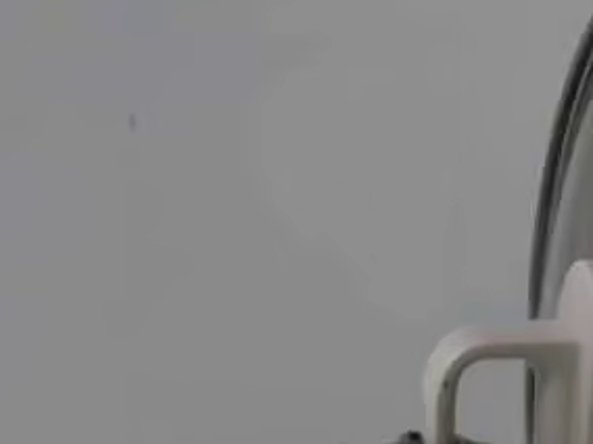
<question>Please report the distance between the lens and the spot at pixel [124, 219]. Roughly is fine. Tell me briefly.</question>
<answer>Maybe 50 cm.</answer>
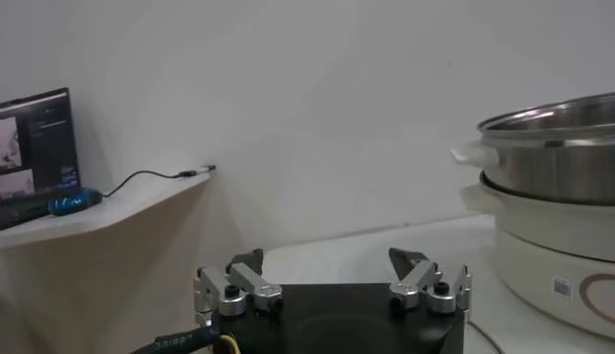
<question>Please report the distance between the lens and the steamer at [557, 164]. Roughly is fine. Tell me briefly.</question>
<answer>Maybe 30 cm.</answer>
